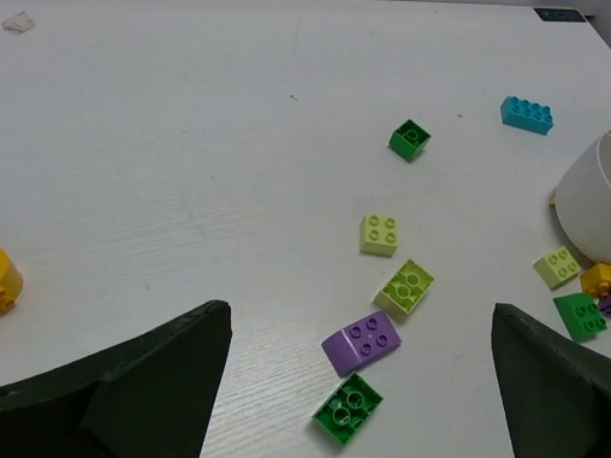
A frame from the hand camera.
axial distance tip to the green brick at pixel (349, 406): 56 millimetres.
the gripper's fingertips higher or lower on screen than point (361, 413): Higher.
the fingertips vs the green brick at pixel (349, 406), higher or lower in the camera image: Higher.
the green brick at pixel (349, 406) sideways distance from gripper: 15 millimetres left.
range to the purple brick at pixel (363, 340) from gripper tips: 241 millimetres.
